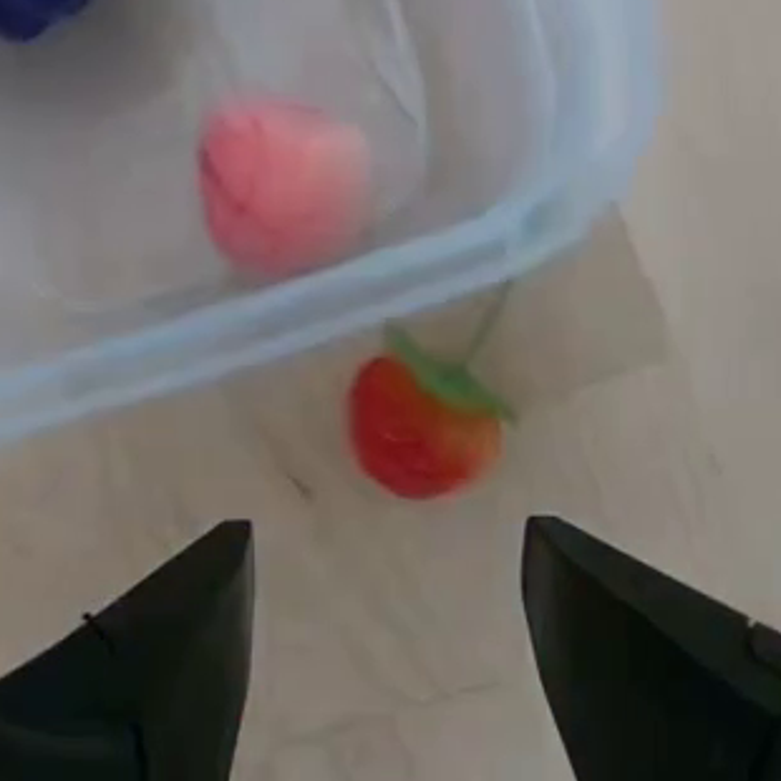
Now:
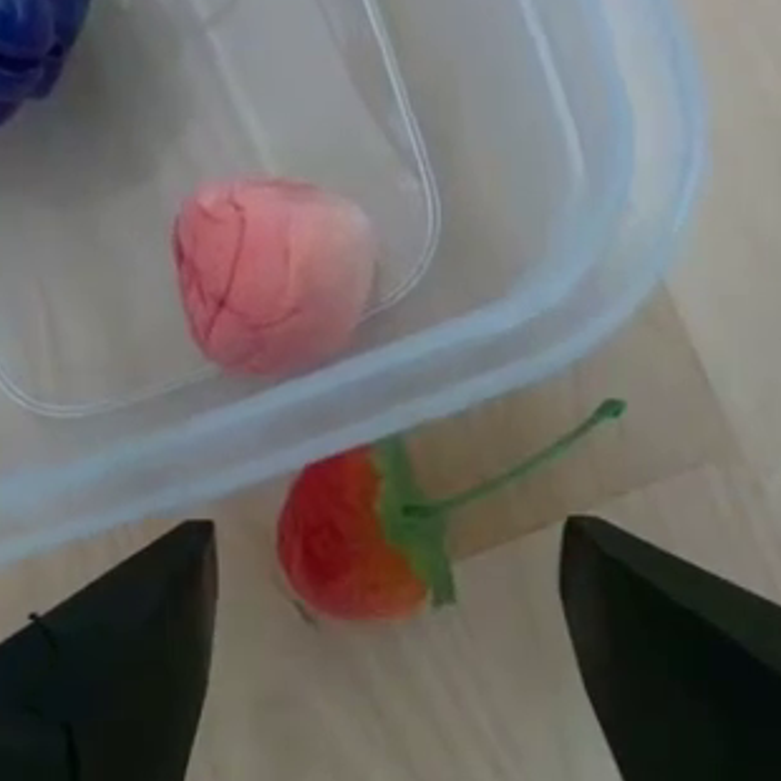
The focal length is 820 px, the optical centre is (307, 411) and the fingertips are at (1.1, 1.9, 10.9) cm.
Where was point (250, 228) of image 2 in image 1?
[269, 145]
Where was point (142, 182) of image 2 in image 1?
[163, 96]
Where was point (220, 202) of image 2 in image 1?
[243, 122]
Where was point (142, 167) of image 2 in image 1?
[165, 82]
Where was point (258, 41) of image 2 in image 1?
out of view
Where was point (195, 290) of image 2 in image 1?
[218, 198]
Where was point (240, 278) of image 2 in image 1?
[260, 188]
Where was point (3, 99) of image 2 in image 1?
[41, 16]
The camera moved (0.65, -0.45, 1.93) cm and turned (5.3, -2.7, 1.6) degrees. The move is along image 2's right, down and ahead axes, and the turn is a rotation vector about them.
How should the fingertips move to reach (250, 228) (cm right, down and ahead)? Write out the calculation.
Match in image 1: (269, 145)
Lens distortion: small
Without the rotation = (269, 145) rotated by (-5.3, 2.7, -1.6) degrees = (302, 227)
Parallax in x = 302 - 250 = 52 px
Pixels from centre = 302 - 307 = -5 px
Depth = (focal length * move right - pixels from centre * move ahead) / parallax = (820 * 0.65 - (-5) * 1.93) / 52 = (533 - (-9.65)) / 52 = 542.65 / 52 = 10.4 cm
Right of the camera = (x - centre x) * depth / focal length = (250 - 307) * 10.4 / 820 = -0.7 cm
Down from the camera = (y - centre y) * depth / focal length = (228 - 411) * 10.4 / 820 = -2.3 cm
From the fingertips = (right, down, depth) - fingertips = (-0.7, -2.3, 10.4) - (1.1, 1.9, 10.9) = (-1.8, -4.2, -0.5) cm
Would the fingertips close on that exact spot? no
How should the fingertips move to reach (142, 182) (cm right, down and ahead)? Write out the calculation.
Match in image 1: (163, 96)
Lens distortion: small
Without the rotation = (163, 96) rotated by (-5.3, 2.7, -1.6) degrees = (199, 186)
Parallax in x = 199 - 142 = 57 px
Pixels from centre = 199 - 307 = -108 px
Depth = (focal length * move right - pixels from centre * move ahead) / parallax = (820 * 0.65 - (-108) * 1.93) / 57 = (533 - (-208.44)) / 57 = 741.44 / 57 = 13.0 cm
Right of the camera = (x - centre x) * depth / focal length = (142 - 307) * 13.0 / 820 = -2.6 cm
Down from the camera = (y - centre y) * depth / focal length = (182 - 411) * 13.0 / 820 = -3.6 cm
From the fingertips = (right, down, depth) - fingertips = (-2.6, -3.6, 13.0) - (1.1, 1.9, 10.9) = (-3.7, -5.5, 2.1) cm
Would the fingertips close on that exact spot? no
